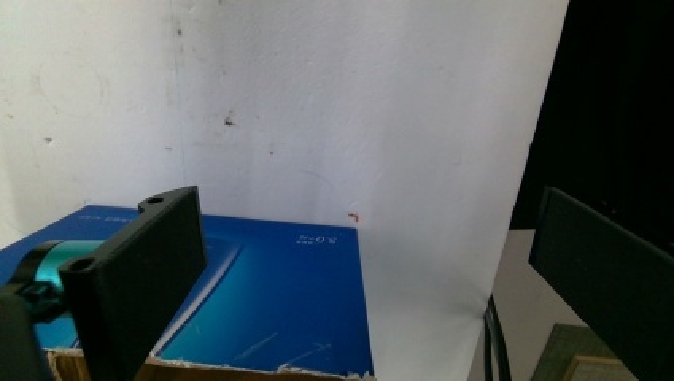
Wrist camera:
what is distance of the surface at column 232, row 223 to the camera
Answer in meters. Leave out the unit.
Answer:
0.31
Give me the range from the camera to the surface at column 396, row 332. Answer in meters. Leave out the unit.
Answer:
0.36
I want to know how far the surface at column 428, row 253 is from the camera. Answer in meters. Leave out the unit.
Answer:
0.33
I want to know how far the surface at column 401, row 224 is from the camera. Answer in meters. Leave out the unit.
Answer:
0.32
